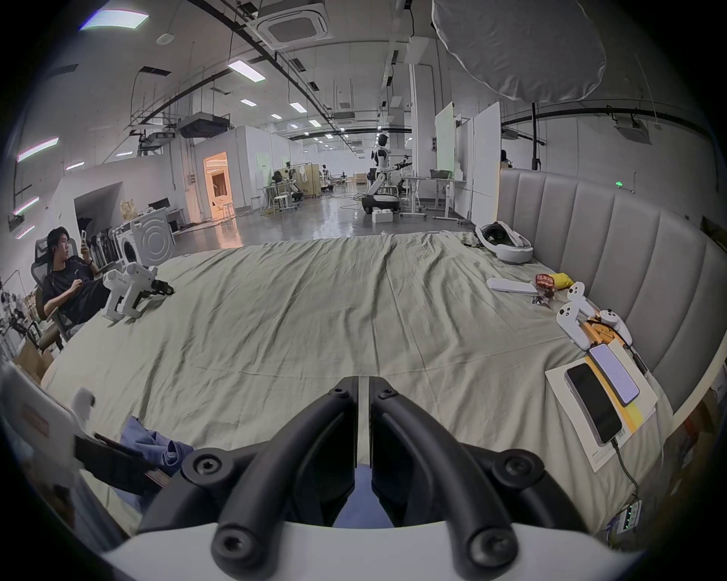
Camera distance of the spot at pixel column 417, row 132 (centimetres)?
441.5 centimetres or so.

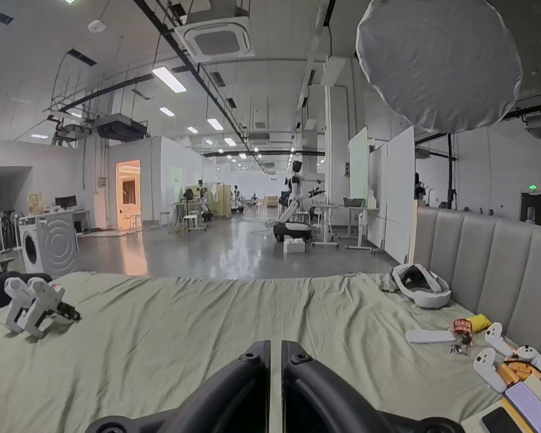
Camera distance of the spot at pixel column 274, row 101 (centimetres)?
686.1 centimetres or so.

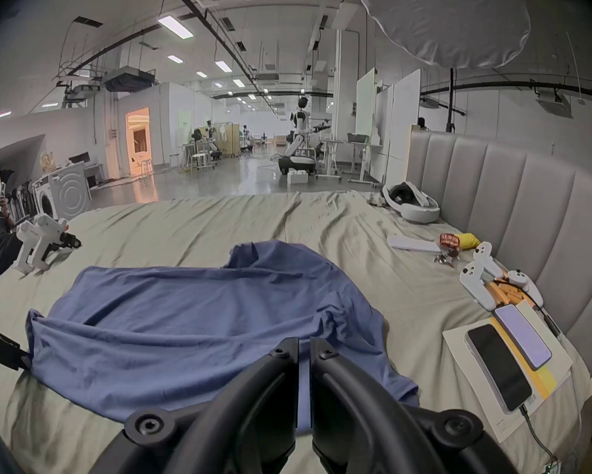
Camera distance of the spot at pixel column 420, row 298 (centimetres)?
34.6 centimetres or so.

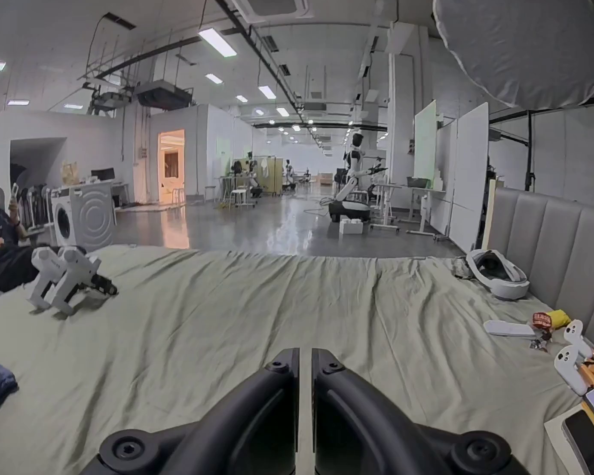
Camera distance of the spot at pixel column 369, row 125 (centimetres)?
652.1 centimetres or so.

